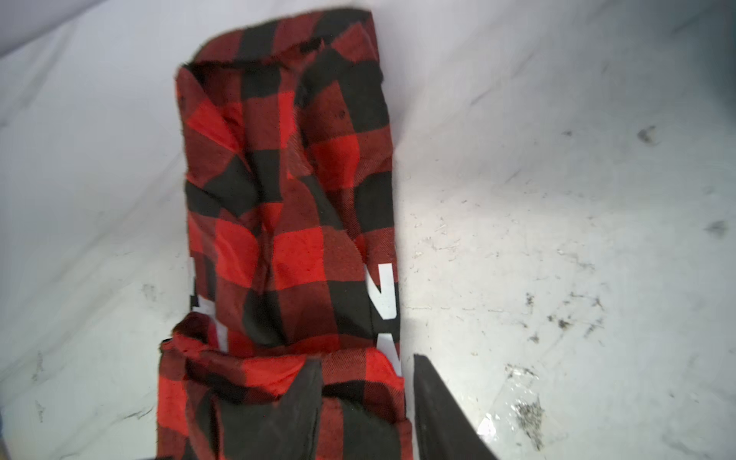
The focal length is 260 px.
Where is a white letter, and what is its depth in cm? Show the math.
Position in the image: (382, 296)
Edge pixels: (378, 266), (384, 319)
Apparent span = √((384 − 378)² + (319 − 266)²) = 53 px
Physical span ≈ 3.5 cm
Distance from the camera = focal length × physical span / apparent span = 260 × 3.5 / 53 = 17.2 cm
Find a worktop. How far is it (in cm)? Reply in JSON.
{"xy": [558, 200], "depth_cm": 15.8}
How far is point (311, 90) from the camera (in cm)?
17.8
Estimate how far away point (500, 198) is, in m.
0.168
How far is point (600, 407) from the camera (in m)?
0.151
